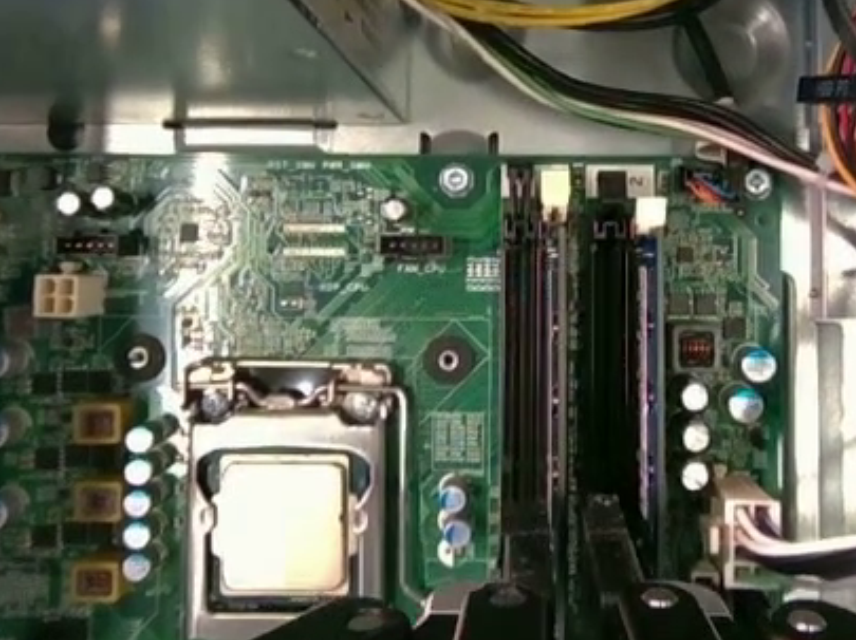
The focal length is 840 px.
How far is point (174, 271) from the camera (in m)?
0.20
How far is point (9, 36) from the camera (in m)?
0.13
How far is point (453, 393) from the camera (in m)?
0.20
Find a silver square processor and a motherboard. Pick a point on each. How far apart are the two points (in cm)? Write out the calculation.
Silver square processor: pixel (280, 539), depth ≈ 19.3 cm
Motherboard: pixel (172, 402), depth ≈ 19.9 cm
Difference in the image plane ≈ 4.1 cm
Depth difference = 19.9 - 19.3 = 0.6 cm
Straight-line distance = √(difference in the image plane² + depth difference²) = √(4.1² + 0.6²) = 4.1 cm
